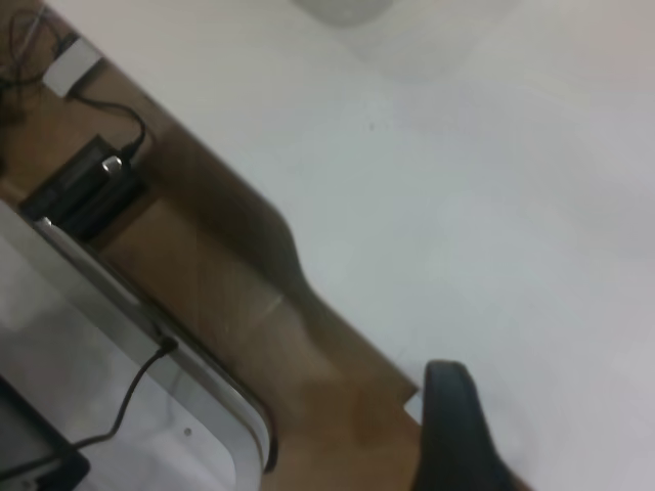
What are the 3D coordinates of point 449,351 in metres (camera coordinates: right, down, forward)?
(0.080, 0.063, 0.390)

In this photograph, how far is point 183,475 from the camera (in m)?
0.664

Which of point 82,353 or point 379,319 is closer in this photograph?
point 379,319

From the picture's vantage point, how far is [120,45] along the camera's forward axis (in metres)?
0.412

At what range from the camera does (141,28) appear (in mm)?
414

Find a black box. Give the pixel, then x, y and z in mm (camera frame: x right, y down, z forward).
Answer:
[87,188], at (-459, -121, 1228)

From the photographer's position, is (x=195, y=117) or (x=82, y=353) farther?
(x=82, y=353)

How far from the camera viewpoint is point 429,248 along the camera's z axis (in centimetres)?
39.9

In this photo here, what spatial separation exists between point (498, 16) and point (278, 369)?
92.2 centimetres

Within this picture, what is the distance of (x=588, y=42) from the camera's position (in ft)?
1.385

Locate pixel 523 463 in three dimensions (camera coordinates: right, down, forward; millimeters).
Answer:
(122, 130, 382)

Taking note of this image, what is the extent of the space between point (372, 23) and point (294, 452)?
963 millimetres

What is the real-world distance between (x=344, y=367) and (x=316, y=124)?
0.878 m

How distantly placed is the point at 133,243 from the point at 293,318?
14.19 inches

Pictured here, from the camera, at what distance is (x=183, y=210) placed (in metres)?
1.277

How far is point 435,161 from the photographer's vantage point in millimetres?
407

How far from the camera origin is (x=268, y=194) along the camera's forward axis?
1.314 feet

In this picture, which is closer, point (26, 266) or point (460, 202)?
point (460, 202)
